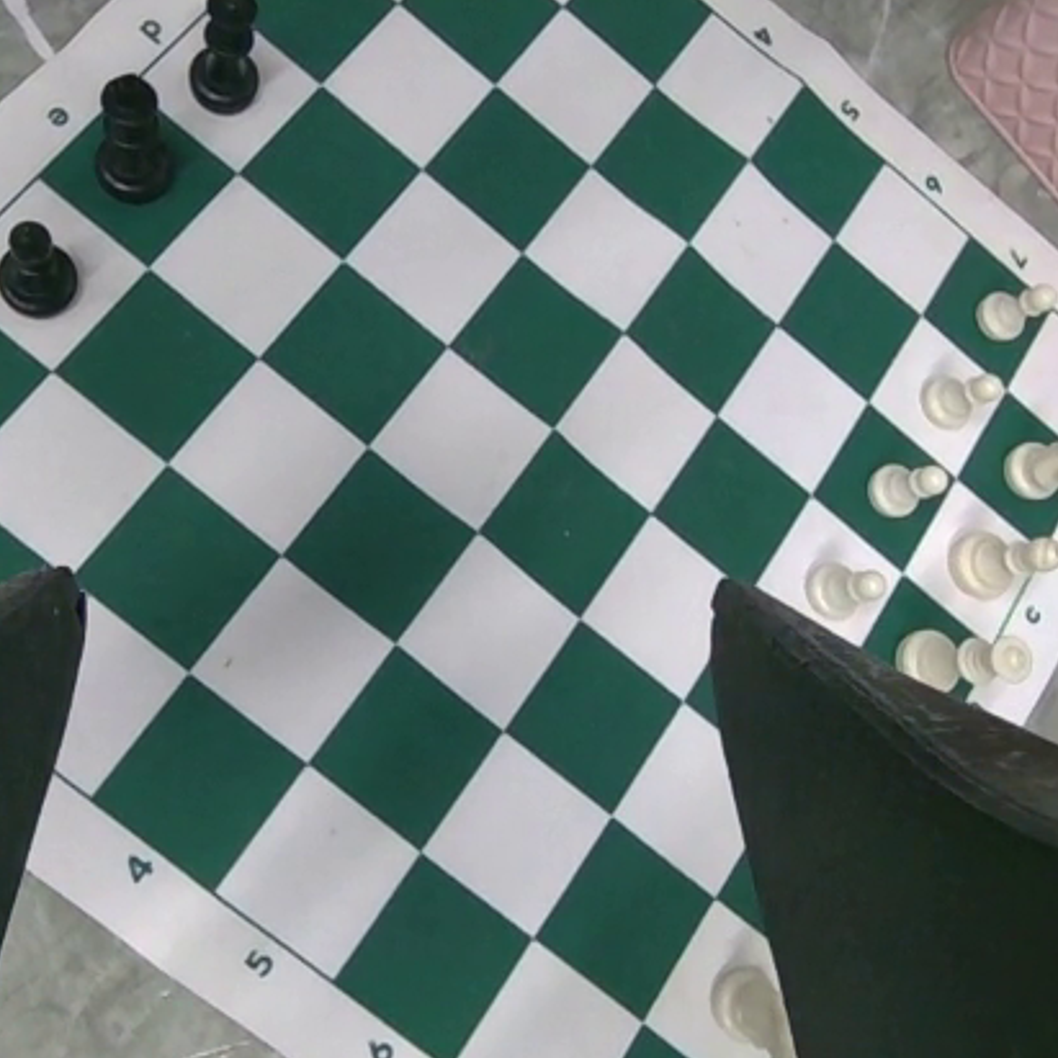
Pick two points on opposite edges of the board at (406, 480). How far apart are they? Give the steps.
Actual span ≈ 33.0 cm
Edges: (88, 910), (763, 1)
Span in the image = √((763 - 88)² + (910 - 1)²) = 1132 px
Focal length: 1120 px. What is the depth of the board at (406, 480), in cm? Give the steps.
Depth = focal length × actual span / span in the image = 1120 × 33.0 / 1132 = 32.7 cm
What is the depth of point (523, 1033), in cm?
27.8
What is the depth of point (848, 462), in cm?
33.3
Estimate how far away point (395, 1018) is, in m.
0.271
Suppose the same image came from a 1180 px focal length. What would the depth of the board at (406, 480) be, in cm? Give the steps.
Depth = focal length × actual span / span in the image = 1180 × 33.0 / 1132 = 34.4 cm
